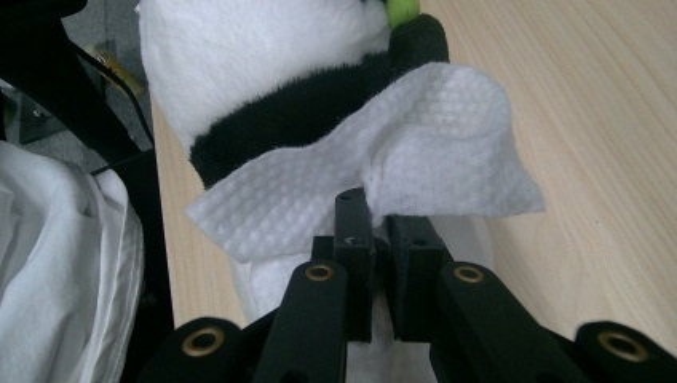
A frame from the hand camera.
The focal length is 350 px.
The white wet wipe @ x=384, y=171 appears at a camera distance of 98 mm.
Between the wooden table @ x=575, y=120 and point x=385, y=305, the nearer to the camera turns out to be point x=385, y=305.
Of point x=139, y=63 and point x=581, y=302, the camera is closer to point x=581, y=302.
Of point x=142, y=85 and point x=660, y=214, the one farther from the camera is point x=142, y=85.
